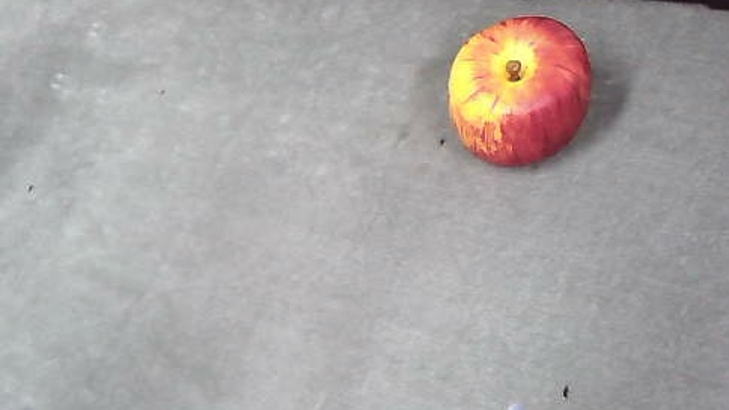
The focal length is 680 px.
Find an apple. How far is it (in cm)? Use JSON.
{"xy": [521, 77], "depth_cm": 33.8}
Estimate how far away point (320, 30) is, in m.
0.48
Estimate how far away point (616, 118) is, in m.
0.38
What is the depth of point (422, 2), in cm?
45.8
